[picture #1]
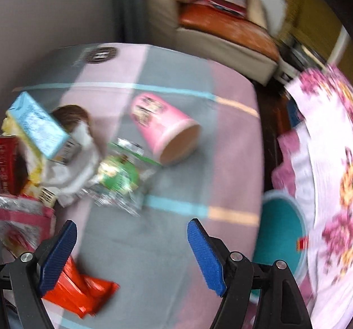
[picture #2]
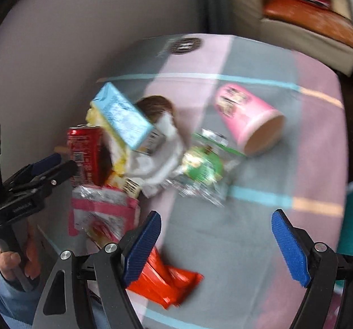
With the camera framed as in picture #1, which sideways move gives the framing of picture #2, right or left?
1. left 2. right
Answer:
1. left
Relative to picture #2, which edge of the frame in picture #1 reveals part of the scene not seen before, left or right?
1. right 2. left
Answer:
1. right
